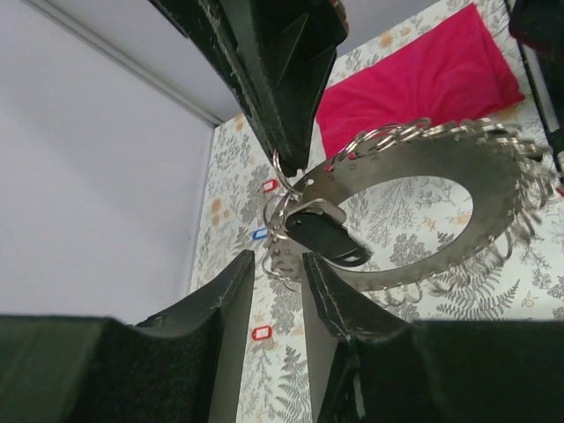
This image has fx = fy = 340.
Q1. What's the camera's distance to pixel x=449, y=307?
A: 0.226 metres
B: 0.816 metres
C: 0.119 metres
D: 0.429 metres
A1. D

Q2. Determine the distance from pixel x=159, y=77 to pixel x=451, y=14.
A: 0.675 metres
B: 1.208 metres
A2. A

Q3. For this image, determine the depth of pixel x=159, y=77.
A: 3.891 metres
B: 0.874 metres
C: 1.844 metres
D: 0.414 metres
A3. B

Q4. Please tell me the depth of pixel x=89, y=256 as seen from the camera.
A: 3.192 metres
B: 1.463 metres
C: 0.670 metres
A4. C

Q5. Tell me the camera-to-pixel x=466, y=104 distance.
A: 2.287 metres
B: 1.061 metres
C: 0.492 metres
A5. C

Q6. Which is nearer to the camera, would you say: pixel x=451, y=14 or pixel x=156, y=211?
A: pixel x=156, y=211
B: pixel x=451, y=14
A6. B

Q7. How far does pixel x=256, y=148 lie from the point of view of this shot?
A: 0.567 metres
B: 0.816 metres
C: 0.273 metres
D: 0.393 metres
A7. B

